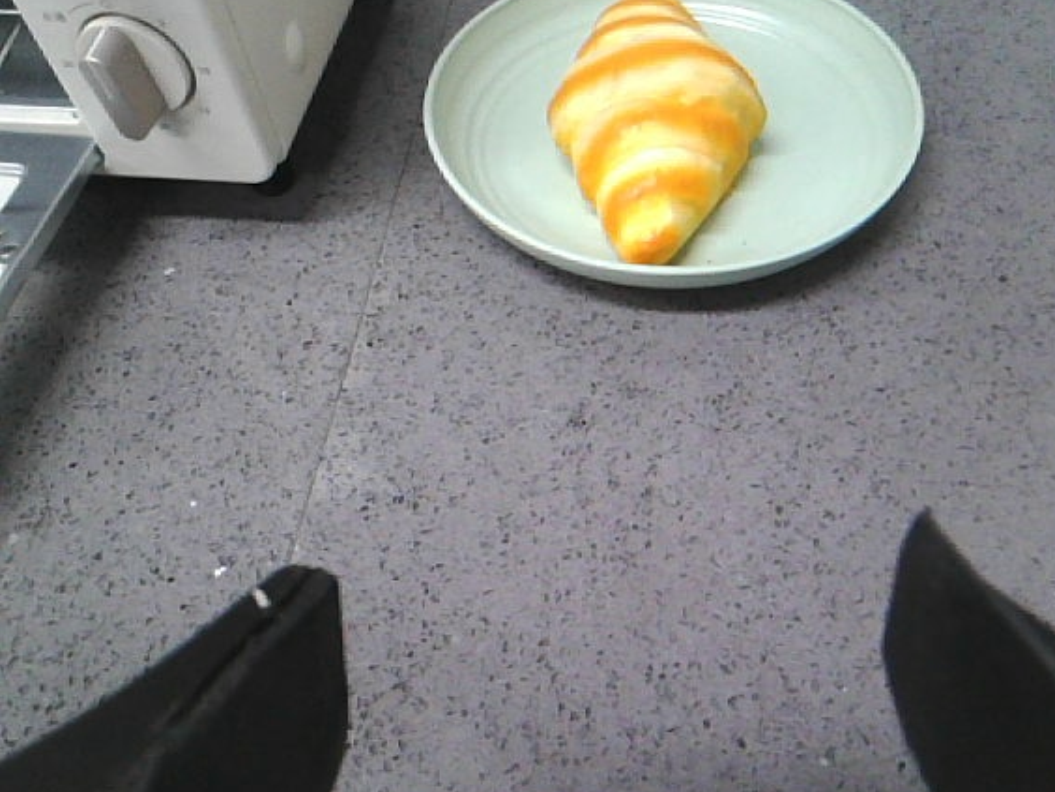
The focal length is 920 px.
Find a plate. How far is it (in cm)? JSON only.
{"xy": [835, 150], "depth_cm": 37.8}
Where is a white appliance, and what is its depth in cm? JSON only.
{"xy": [171, 62], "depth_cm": 30.0}
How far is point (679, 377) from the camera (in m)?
0.322
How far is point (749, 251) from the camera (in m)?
0.349
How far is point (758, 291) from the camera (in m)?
0.344
